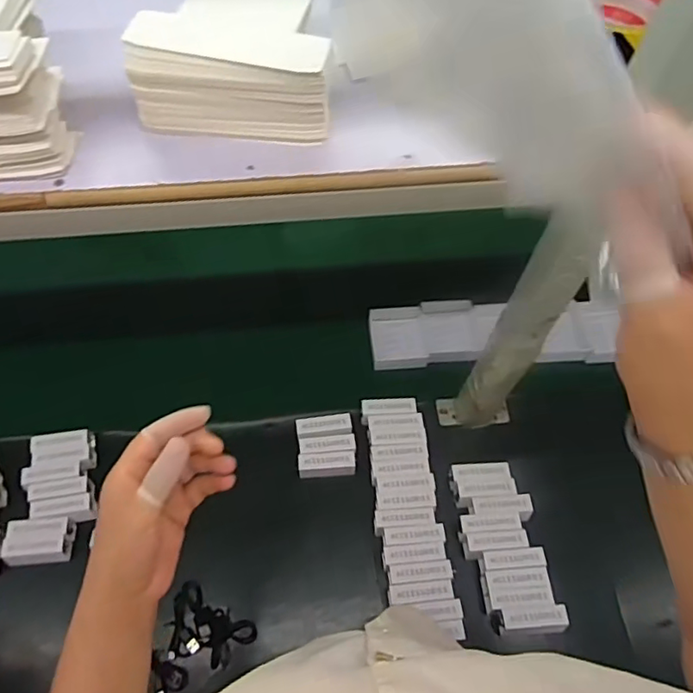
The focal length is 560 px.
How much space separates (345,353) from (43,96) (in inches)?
27.20

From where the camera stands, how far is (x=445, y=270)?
964mm

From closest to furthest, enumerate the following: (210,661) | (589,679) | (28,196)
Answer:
(589,679)
(28,196)
(210,661)

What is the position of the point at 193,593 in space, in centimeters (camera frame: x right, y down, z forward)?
(-19.0, 30.6, 69.1)

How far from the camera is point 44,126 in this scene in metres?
0.387

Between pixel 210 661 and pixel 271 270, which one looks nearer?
pixel 210 661

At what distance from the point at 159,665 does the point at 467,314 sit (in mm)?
638

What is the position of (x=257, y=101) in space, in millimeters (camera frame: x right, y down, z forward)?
(-66, -182, 413)

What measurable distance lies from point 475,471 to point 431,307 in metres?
0.266

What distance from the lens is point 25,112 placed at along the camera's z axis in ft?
1.210

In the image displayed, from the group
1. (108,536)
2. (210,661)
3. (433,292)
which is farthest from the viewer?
(433,292)

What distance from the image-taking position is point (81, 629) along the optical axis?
35.9 centimetres

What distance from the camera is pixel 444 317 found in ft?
2.917

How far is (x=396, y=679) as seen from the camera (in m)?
0.322

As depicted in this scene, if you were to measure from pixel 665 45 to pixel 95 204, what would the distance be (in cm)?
38.9

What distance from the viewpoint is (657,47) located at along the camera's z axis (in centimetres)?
34.0

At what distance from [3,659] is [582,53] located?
874 millimetres

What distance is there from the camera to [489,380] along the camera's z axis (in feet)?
2.246

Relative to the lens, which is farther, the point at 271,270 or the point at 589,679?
the point at 271,270

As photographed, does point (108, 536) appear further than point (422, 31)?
Yes

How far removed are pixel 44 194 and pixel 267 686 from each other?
14.71 inches

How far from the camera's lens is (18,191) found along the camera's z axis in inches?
16.28

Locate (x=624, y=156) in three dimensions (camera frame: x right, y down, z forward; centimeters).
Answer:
(10.5, -7.2, 21.6)
